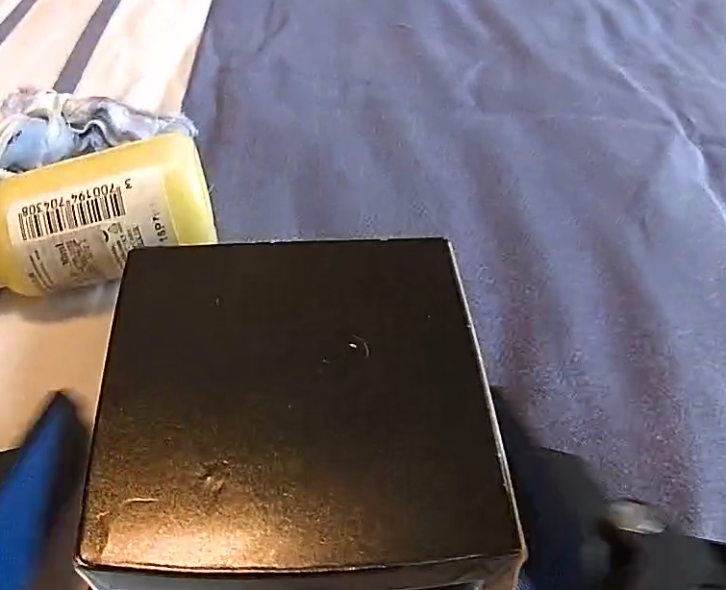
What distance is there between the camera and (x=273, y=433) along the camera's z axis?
0.311ft

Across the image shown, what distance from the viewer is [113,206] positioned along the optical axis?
12.0 centimetres

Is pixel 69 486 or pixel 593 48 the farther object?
pixel 593 48

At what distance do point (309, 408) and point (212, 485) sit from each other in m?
0.021

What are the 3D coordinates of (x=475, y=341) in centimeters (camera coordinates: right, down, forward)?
(2.1, 0.9, 11.1)

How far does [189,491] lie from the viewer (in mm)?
86

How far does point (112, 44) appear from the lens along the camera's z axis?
0.659ft

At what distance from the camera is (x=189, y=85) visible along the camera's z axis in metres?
0.186

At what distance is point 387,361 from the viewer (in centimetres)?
10.6

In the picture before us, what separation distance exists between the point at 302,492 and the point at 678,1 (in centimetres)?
38.6

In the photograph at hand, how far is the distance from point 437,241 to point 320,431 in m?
0.052

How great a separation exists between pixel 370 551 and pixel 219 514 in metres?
0.023

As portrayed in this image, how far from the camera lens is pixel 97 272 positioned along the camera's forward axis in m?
0.125

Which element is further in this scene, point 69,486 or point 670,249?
point 670,249

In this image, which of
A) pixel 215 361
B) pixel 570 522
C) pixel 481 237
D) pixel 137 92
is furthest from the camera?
pixel 137 92

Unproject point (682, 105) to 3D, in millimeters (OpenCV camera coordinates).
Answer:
(144, -79, 225)

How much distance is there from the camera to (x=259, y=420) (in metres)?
0.096

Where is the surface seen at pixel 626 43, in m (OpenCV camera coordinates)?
(0.134, -0.118, 0.252)

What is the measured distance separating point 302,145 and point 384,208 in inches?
1.35

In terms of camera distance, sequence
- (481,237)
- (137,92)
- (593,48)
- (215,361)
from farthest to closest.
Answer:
(593,48)
(137,92)
(481,237)
(215,361)

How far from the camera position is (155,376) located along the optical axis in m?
0.099

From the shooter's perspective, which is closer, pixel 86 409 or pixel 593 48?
pixel 86 409

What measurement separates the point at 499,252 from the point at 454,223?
15 mm
